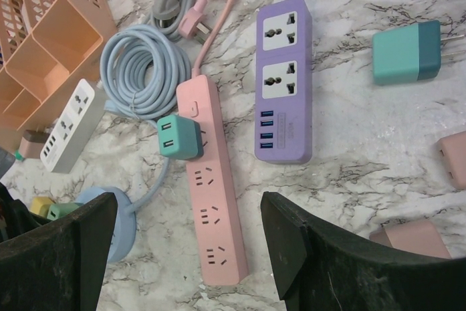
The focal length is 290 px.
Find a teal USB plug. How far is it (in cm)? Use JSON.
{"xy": [408, 56], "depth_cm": 22.8}
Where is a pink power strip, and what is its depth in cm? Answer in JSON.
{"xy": [209, 173], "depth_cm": 31.3}
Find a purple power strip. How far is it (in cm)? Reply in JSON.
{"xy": [284, 43], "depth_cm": 27.9}
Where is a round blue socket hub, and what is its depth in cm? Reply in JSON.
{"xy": [124, 229], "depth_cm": 37.7}
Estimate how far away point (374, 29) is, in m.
0.266
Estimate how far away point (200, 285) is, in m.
0.340
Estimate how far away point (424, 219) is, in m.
0.236
